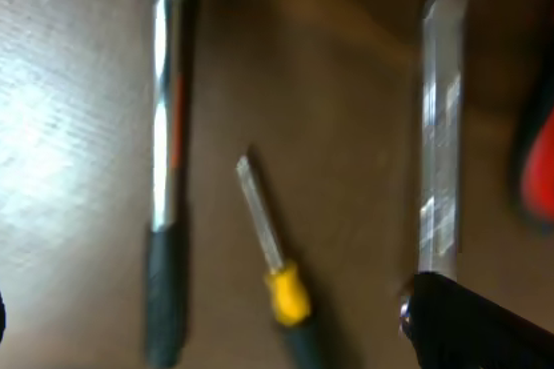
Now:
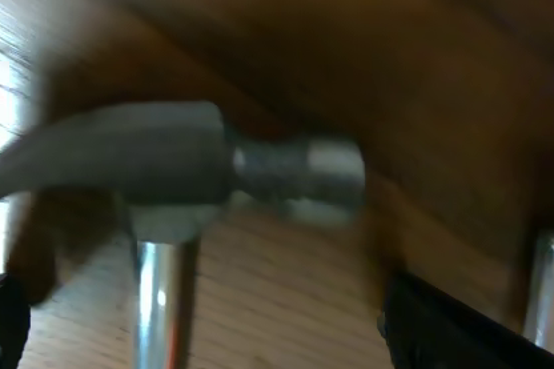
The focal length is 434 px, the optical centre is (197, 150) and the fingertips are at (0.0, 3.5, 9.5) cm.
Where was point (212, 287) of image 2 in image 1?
[207, 68]
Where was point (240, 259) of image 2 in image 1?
[226, 44]
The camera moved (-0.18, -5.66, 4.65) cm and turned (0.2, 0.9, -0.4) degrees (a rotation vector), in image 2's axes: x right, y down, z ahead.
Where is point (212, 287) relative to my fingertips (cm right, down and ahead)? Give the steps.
Match in image 1: (207, 68)
Lens distortion: small
Without the rotation = (207, 68) rotated by (-0.2, -0.9, 0.4) degrees = (201, 70)
Shift in y = 70 - 287 = -217 px
Pixels from centre = 70 - 150 = -80 px
Depth = (focal length * move down - pixels from centre * move ahead) / shift = (434 * (-5.66) - (-80) * 4.65) / (-217) = (-2456.44 - (-372)) / (-217) = -2084.44 / (-217) = 9.6 cm
Right of the camera = (x - centre x) * depth / focal length = (212 - 197) * 9.6 / 434 = 0.3 cm
Down from the camera = (y - centre y) * depth / focal length = (287 - 150) * 9.6 / 434 = 3.0 cm
From the fingertips = (right, down, depth) - fingertips = (0.3, 3.0, 9.6) - (0.0, 3.5, 9.5) = (0.3, -0.5, 0.1) cm
Between the fingers? yes
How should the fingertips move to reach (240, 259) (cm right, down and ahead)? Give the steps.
Match in image 1: (226, 44)
Lens distortion: small
Without the rotation = (226, 44) rotated by (-0.2, -0.9, 0.4) degrees = (220, 46)
Shift in y = 46 - 259 = -213 px
Pixels from centre = 46 - 150 = -104 px
Depth = (focal length * move down - pixels from centre * move ahead) / shift = (434 * (-5.66) - (-104) * 4.65) / (-213) = (-2456.44 - (-483.6)) / (-213) = -1972.84 / (-213) = 9.3 cm
Right of the camera = (x - centre x) * depth / focal length = (240 - 197) * 9.3 / 434 = 0.9 cm
Down from the camera = (y - centre y) * depth / focal length = (259 - 150) * 9.3 / 434 = 2.3 cm
From the fingertips = (right, down, depth) - fingertips = (0.9, 2.3, 9.3) - (0.0, 3.5, 9.5) = (0.9, -1.2, -0.2) cm
Between the fingers? maybe
